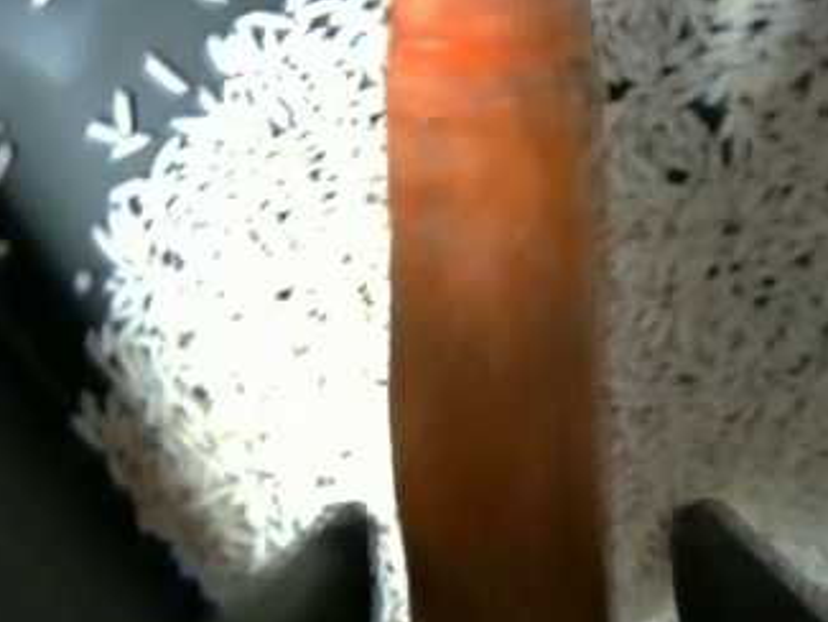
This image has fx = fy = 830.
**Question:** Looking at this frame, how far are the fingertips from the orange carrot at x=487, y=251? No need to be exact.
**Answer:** I'd put it at 0.03m.

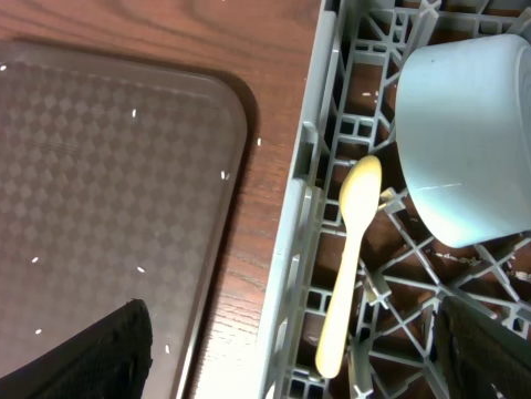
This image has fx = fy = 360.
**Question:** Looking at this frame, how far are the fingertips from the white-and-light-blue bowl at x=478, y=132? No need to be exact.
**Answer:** I'd put it at 0.13m.

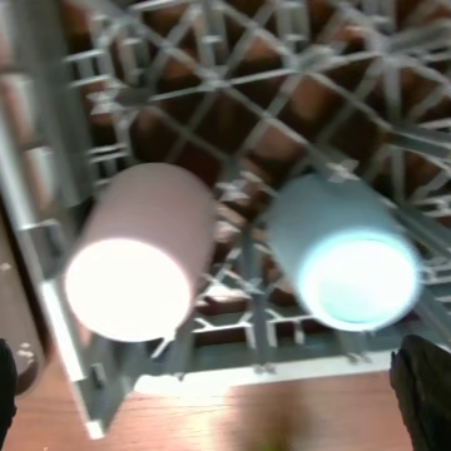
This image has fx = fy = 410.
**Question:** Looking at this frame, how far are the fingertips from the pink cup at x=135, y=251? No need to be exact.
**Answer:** I'd put it at 0.09m.

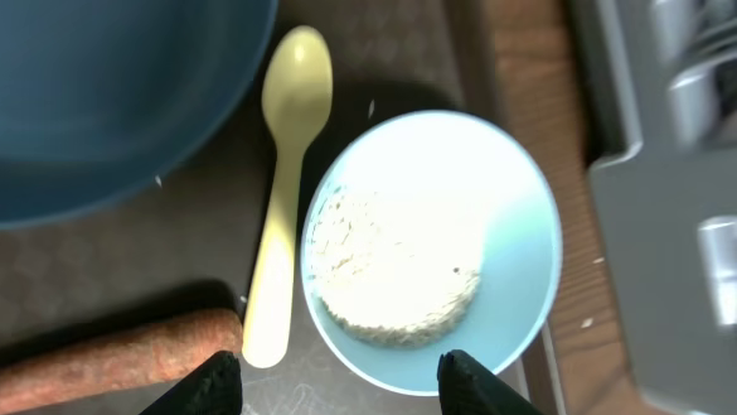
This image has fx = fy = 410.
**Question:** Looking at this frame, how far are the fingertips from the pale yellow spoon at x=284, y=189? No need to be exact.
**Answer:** I'd put it at 0.11m.

